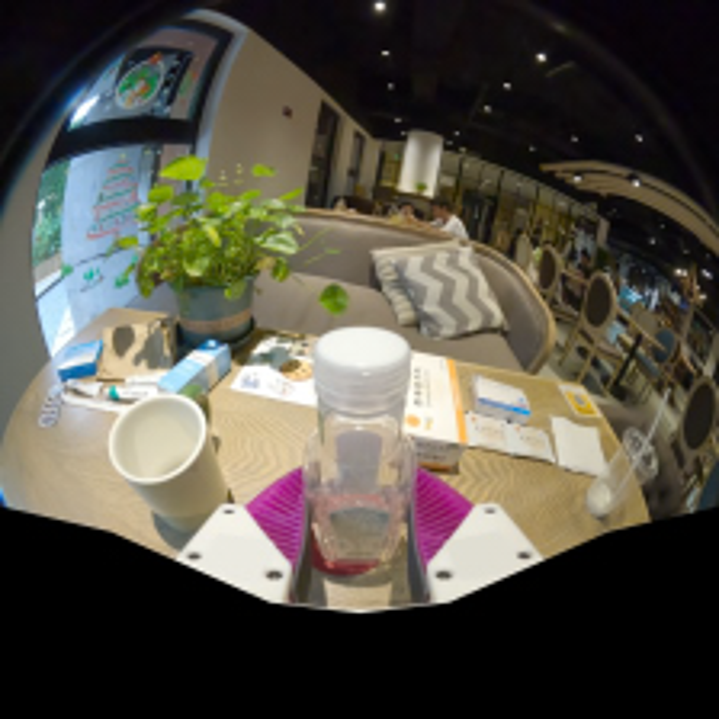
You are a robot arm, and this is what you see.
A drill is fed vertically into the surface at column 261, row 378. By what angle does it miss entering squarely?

1°

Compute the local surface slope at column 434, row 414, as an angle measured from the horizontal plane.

2°

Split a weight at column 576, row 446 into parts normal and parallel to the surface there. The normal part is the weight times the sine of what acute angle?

88°

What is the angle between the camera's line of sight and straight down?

56°

